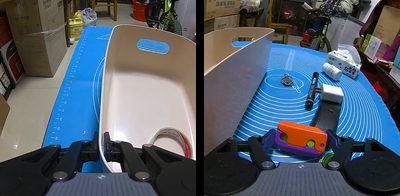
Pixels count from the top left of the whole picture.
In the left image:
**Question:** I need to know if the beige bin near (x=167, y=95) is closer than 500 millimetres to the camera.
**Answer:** yes

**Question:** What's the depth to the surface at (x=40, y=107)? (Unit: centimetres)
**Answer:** 82.8 centimetres

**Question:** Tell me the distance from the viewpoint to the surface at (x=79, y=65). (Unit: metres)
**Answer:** 0.357 metres

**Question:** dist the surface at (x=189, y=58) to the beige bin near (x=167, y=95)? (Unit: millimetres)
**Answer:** 106 millimetres

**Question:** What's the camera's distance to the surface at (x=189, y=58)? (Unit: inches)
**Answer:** 10.4 inches

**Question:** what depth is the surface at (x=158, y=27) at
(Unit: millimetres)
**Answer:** 958 millimetres

